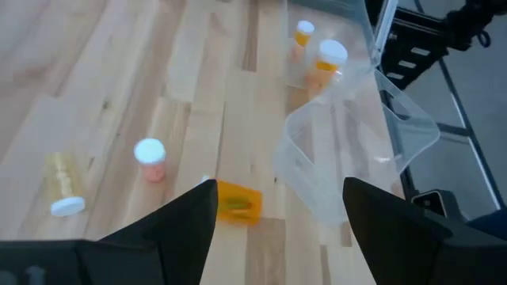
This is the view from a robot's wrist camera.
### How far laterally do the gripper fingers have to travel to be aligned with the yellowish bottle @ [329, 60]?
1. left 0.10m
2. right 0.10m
2. right 0.10m

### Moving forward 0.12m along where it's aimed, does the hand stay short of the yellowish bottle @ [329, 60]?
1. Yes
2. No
1. Yes

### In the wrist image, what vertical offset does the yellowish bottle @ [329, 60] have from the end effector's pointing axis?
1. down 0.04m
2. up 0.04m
2. up 0.04m

